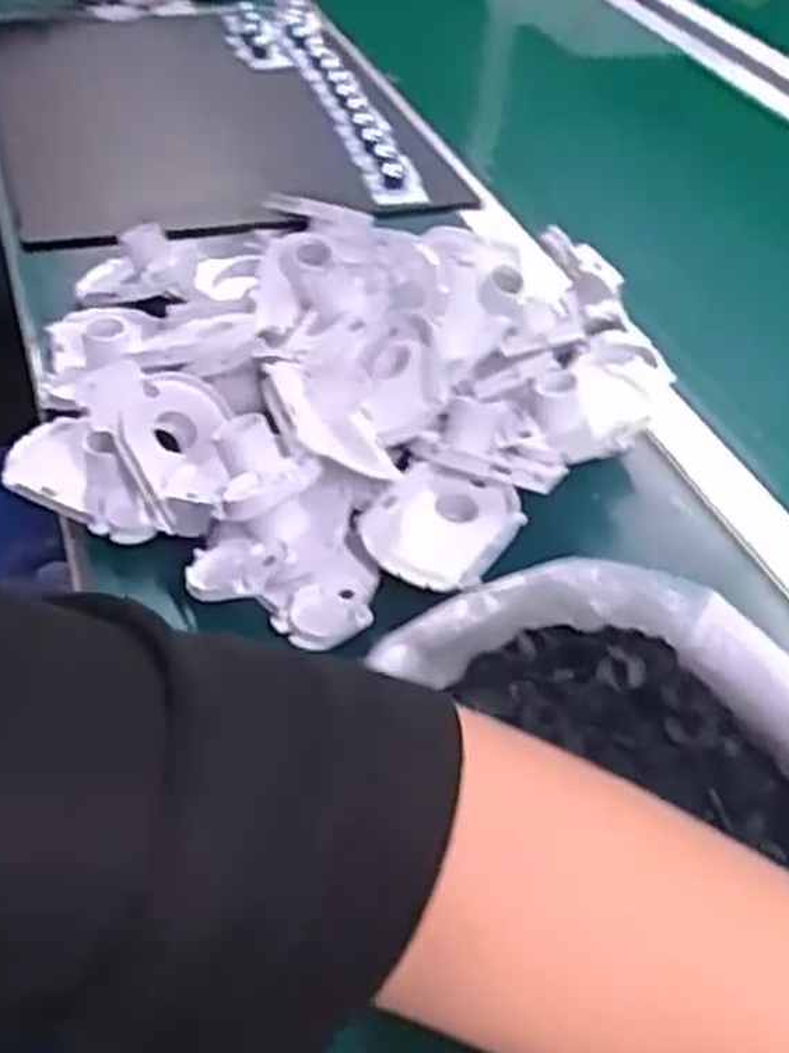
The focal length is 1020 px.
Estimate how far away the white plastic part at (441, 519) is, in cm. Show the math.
Edge pixels: (499, 483), (416, 587)
Physical size ≈ 6.9 cm
Size in pixels = √((499 − 416)² + (587 − 483)²) = 133 px
Depth = focal length × physical size ÷ size in pixels = 1020 × 6.9 ÷ 133 = 52.9 cm
